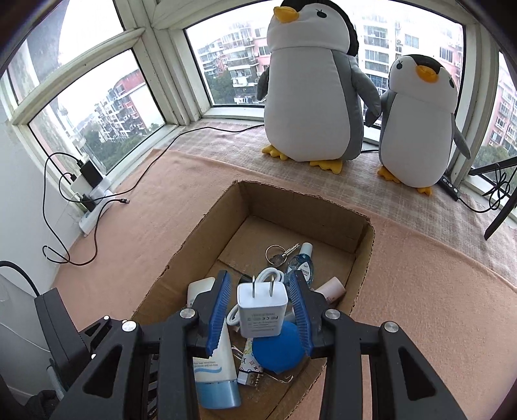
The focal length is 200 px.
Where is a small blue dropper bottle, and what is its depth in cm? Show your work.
Location: (302, 261)
Opposite edges: (291, 258), (313, 265)
Span in the image = sqrt((313 - 291)^2 + (265 - 258)^2) = 23 px
Real span ≈ 2.4 cm
Depth = focal length * real span / span in the image = 200 * 2.4 / 23 = 20.9 cm
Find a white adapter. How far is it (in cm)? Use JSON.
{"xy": [261, 302], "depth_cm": 11.0}
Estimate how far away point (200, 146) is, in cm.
44.0
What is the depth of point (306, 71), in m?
0.21
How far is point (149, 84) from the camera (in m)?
0.41
